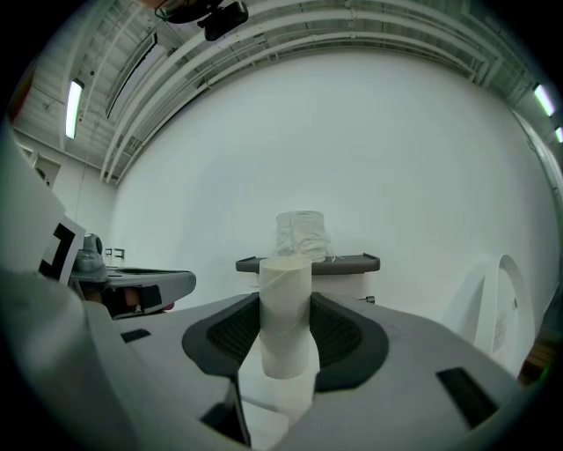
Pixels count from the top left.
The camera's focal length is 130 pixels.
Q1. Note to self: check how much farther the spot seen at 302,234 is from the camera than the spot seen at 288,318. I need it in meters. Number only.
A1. 0.162

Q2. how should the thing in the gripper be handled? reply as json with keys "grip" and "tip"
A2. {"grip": "gentle, from both sides", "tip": "don't squeeze hard, it could get dented"}

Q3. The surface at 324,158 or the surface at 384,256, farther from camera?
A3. surface at 324,158

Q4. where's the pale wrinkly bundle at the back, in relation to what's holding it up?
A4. on the dark grey ledge

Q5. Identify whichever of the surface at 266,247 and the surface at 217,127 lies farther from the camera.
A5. surface at 217,127

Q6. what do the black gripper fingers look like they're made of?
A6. they look like they're made of ribbed black rubber or flexible plastic.

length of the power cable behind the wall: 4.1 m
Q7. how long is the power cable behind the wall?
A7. the power cable behind the wall is 4.1 m long.

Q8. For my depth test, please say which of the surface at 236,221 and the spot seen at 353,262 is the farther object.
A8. surface at 236,221

